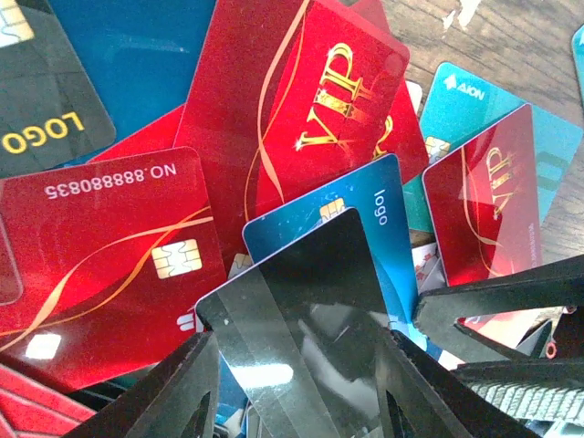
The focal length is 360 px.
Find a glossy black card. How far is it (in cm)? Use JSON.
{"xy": [56, 120], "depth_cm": 7.3}
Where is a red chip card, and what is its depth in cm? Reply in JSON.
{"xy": [112, 237], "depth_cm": 8.2}
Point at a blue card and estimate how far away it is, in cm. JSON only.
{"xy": [465, 104], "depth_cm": 11.7}
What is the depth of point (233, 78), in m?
0.08
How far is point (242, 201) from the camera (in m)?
0.09
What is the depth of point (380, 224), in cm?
11.3
